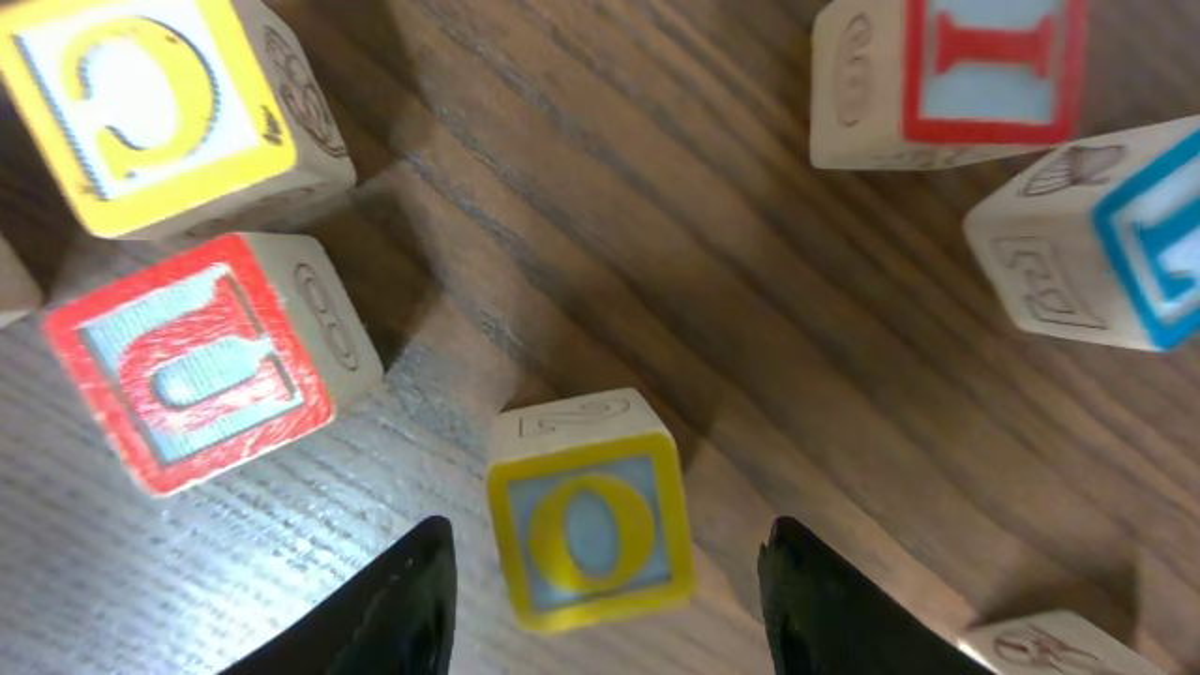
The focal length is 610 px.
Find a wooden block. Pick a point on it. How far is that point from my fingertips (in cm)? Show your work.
Where the fingertips would meet: pixel (598, 553), depth ≈ 9.5 cm
Wooden block: pixel (218, 357), depth ≈ 8.5 cm
Forward = object depth - fingertip depth = 8.5 - 9.5 = -1.0 cm
Right of the fingertips ≈ -5.3 cm
Down from the fingertips ≈ -3.1 cm
Straight-line distance = sqrt(forward^2 + right^2 + down^2) = sqrt((-1.0)^2 + (-5.3)^2 + (-3.1)^2) = 6.2 cm
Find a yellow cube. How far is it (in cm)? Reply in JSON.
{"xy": [173, 105], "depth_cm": 8.0}
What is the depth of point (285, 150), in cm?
8.2
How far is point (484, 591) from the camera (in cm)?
12.6
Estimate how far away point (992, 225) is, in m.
0.120
